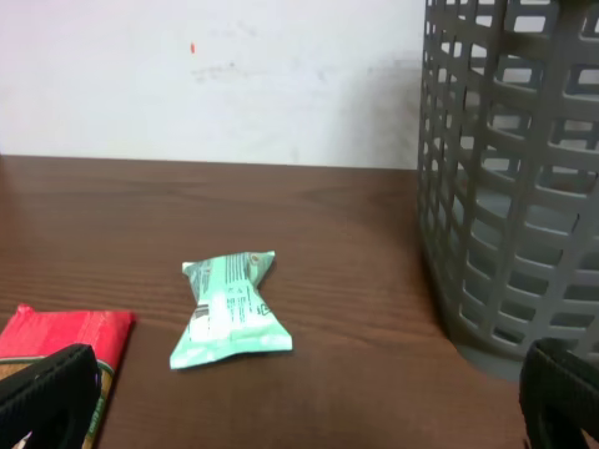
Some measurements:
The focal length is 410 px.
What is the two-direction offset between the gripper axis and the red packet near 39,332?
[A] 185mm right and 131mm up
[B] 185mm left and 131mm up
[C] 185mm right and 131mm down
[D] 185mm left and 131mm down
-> [D] 185mm left and 131mm down
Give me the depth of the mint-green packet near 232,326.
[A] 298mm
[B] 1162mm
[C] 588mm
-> [A] 298mm
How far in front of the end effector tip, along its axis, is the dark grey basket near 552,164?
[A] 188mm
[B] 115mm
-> [B] 115mm
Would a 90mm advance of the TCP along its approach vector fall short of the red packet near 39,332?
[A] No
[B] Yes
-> [B] Yes
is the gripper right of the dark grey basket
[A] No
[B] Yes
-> [A] No
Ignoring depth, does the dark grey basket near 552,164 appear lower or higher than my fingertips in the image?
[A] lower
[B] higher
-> [B] higher
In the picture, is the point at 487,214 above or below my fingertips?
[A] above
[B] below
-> [A] above
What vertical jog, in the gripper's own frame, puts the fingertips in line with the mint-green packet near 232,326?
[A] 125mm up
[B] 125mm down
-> [B] 125mm down
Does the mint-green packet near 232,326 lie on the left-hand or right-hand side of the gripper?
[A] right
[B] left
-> [B] left
